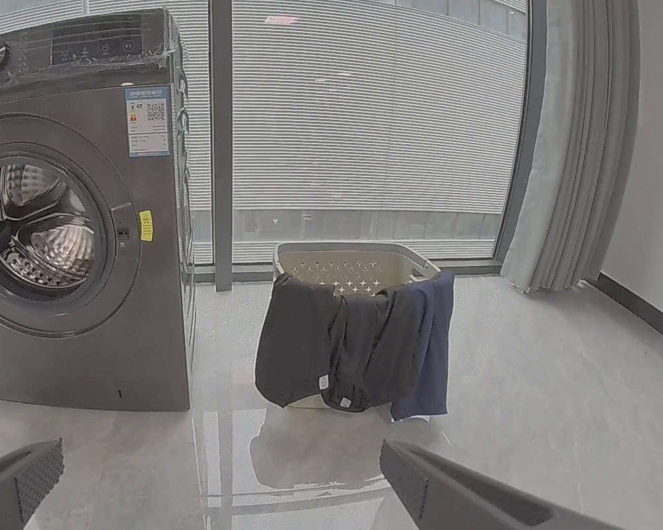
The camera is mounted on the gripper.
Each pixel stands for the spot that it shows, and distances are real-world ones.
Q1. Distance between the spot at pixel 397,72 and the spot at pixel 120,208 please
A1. 50.5 inches

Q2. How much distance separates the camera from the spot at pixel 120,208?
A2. 19.6 inches

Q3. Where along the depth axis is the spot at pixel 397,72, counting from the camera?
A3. 53.7 inches

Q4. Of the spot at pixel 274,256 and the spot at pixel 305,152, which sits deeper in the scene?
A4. The spot at pixel 305,152

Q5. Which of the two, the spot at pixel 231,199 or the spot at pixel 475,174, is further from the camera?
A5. The spot at pixel 475,174

